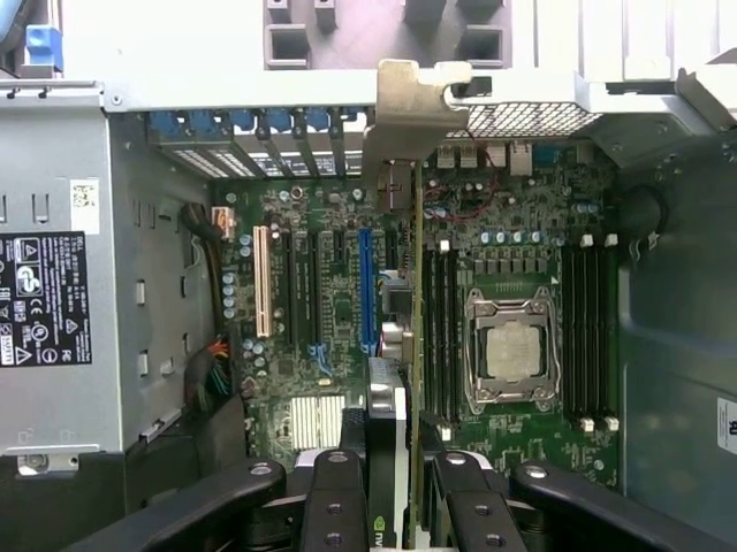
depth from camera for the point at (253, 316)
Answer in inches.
Around 14.3 inches.
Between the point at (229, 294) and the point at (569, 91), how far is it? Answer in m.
Roughly 0.271 metres.
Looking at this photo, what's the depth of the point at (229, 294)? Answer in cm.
The point at (229, 294) sits about 35.9 centimetres away.
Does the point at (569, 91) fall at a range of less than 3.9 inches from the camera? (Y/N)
N.
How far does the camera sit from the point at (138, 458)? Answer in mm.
I'd estimate 225 millimetres.
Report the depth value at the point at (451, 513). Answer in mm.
I'd estimate 84 millimetres.
